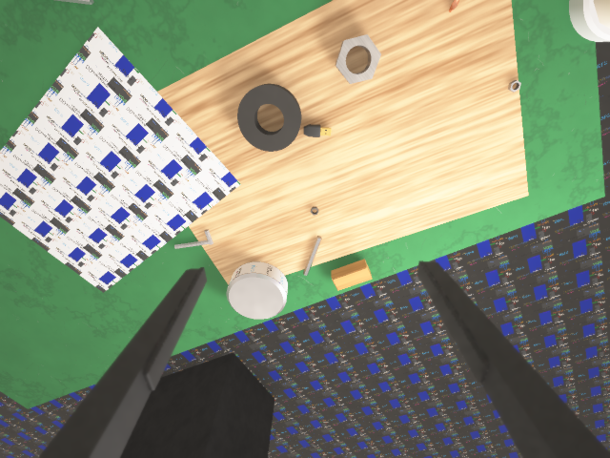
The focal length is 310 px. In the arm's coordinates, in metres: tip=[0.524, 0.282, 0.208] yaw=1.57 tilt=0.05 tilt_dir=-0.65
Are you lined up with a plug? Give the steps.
Plug: at (315, 131)
Spot straight below the gripper: (314, 127)
Gap right in the image ≈ 0.002 m
Gap up in the image ≈ -0.004 m
Image right, in the arm's axes = (cos(yaw), sin(yaw)) = (cos(1.57), sin(1.57)) = (0.001, 1.000)
Image up, in the arm's axes = (-sin(yaw), cos(yaw)) = (-1.000, 0.001)
Move = gap right · image right + gap up · image up = 0.002 · (0.001, 1.000) + (-0.004) · (-1.000, 0.001) = (0.004, 0.002) m
Goal = tip + move = (0.524, 0.282) + (0.004, 0.002) = (0.528, 0.284) m
Distance to move = √(0.004² + 0.002²) = 0.004 m
Lined up (within 0.02 m)? 0.004 < 0.02, so yes
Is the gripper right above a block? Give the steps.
Block: at (351, 275)
Spot straight below the gripper: (314, 127)
Gap right in the image ≈ 0.047 m
Gap up in the image ≈ -0.195 m
Image right, in the arm's axes = (cos(yaw), sin(yaw)) = (cos(1.57), sin(1.57)) = (0.001, 1.000)
Image up, in the arm's axes = (-sin(yaw), cos(yaw)) = (-1.000, 0.001)
Move = gap right · image right + gap up · image up = 0.047 · (0.001, 1.000) + (-0.195) · (-1.000, 0.001) = (0.195, 0.047) m
Goal = tip + move = (0.524, 0.282) + (0.195, 0.047) = (0.719, 0.329) m
Distance to move = √(0.195² + 0.047²) = 0.201 m
Lined up (within 0.02 m)? 0.201 ≥ 0.02, so no
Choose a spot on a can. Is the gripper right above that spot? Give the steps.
Can: at (257, 290)
Spot straight below the gripper: (314, 127)
Gap right in the image ≈ -0.082 m
Gap up in the image ≈ -0.210 m
Image right, in the arm's axes = (cos(yaw), sin(yaw)) = (cos(1.57), sin(1.57)) = (0.001, 1.000)
Image up, in the arm's axes = (-sin(yaw), cos(yaw)) = (-1.000, 0.001)
Move = gap right · image right + gap up · image up = -0.082 · (0.001, 1.000) + (-0.210) · (-1.000, 0.001) = (0.210, -0.082) m
Goal = tip + move = (0.524, 0.282) + (0.210, -0.082) = (0.734, 0.200) m
Distance to move = √(0.210² + (-0.082)²) = 0.225 m
Lined up (within 0.02 m)? 0.225 ≥ 0.02, so no
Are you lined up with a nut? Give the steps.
Nut: at (371, 58)
Spot straight below the gripper: (314, 127)
Gap right in the image ≈ 0.057 m
Gap up in the image ≈ 0.065 m
Image right, in the arm's axes = (cos(yaw), sin(yaw)) = (cos(1.57), sin(1.57)) = (0.001, 1.000)
Image up, in the arm's axes = (-sin(yaw), cos(yaw)) = (-1.000, 0.001)
Move = gap right · image right + gap up · image up = 0.057 · (0.001, 1.000) + 0.065 · (-1.000, 0.001) = (-0.065, 0.057) m
Goal = tip + move = (0.524, 0.282) + (-0.065, 0.057) = (0.459, 0.339) m
Distance to move = √((-0.065)² + 0.057²) = 0.086 m
Lined up (within 0.02 m)? 0.086 ≥ 0.02, so no
